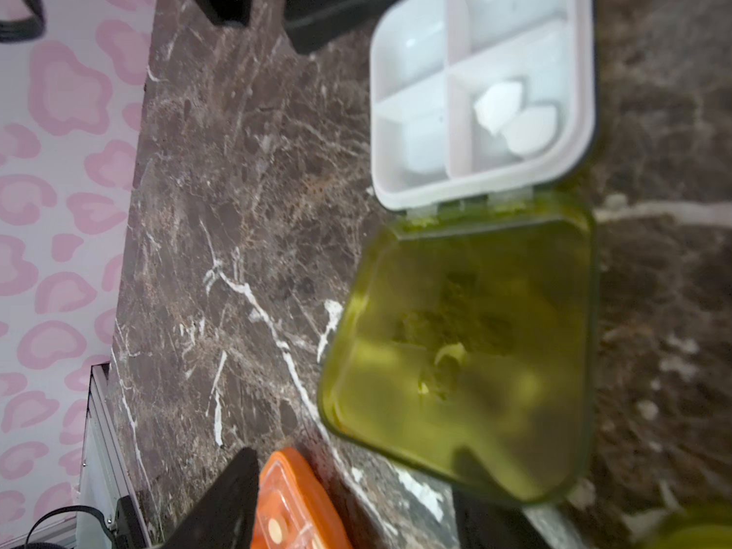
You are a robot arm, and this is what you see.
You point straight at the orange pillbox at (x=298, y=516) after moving 1 inch to the left and 3 inches down.
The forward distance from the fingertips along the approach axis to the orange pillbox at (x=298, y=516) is 1 inch.
